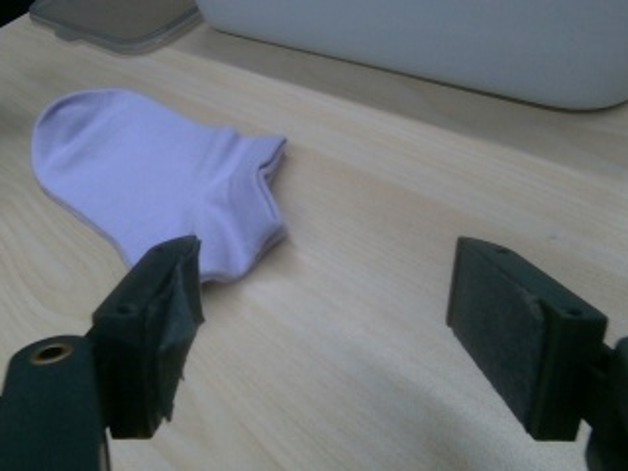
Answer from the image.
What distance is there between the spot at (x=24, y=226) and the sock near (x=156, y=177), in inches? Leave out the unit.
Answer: 3.1
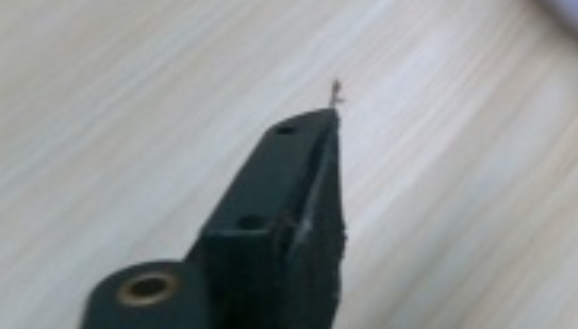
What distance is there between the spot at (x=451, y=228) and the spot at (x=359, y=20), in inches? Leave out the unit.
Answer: 2.3
